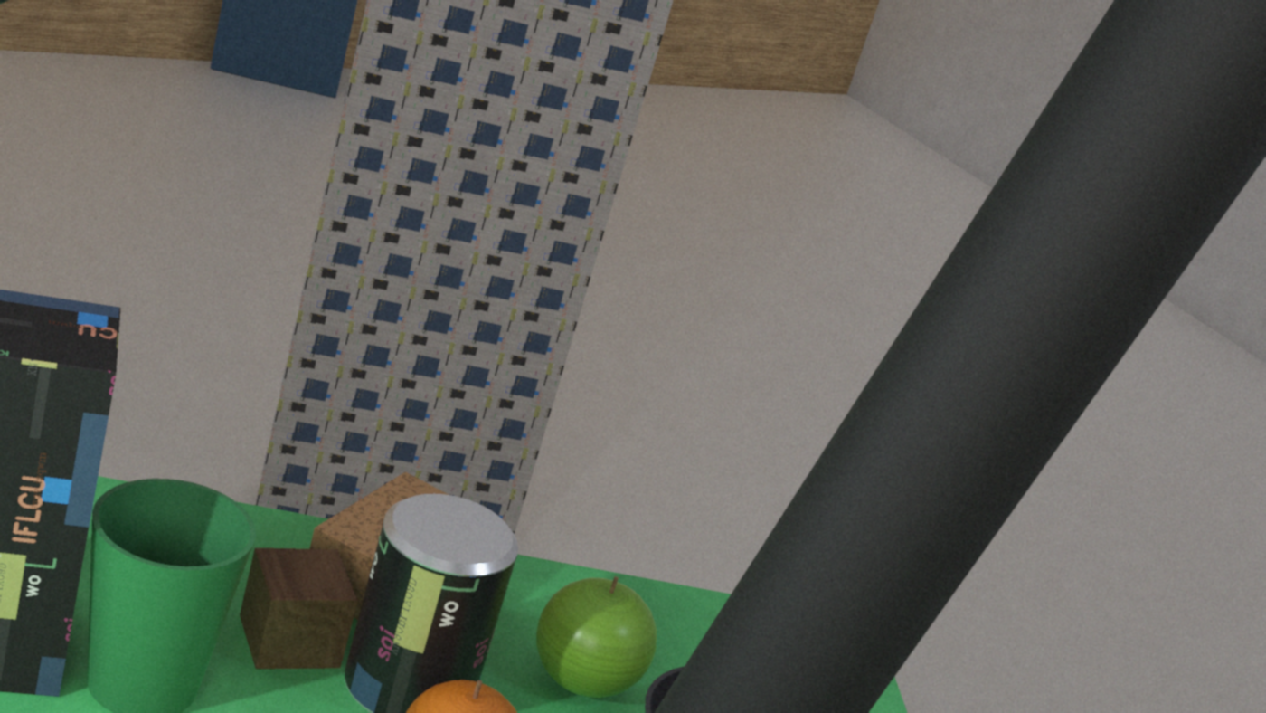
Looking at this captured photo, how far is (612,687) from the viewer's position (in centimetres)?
104.1

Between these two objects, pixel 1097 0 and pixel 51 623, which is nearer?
pixel 51 623

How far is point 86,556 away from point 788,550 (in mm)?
567

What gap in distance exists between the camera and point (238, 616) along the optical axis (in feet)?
3.41

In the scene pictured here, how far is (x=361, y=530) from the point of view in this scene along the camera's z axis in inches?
42.20

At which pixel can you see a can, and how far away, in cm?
[429,600], 95.4 cm

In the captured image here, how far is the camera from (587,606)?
1038 mm

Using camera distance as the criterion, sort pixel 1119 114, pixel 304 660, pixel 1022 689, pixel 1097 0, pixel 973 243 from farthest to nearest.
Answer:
pixel 1097 0 → pixel 1022 689 → pixel 304 660 → pixel 973 243 → pixel 1119 114

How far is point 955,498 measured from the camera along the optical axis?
23.07 inches

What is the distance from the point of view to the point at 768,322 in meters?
3.72

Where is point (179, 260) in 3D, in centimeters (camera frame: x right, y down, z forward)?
(-80.3, -17.0, 323.0)

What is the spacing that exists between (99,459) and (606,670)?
1.031ft

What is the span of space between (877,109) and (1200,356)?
1.41 m

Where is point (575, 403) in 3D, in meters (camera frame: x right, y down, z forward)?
(-0.100, 0.081, 3.169)

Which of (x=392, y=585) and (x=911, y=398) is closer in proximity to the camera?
(x=911, y=398)

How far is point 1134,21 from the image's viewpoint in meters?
0.53

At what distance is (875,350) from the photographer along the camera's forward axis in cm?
374.6

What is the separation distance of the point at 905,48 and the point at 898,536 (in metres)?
4.75
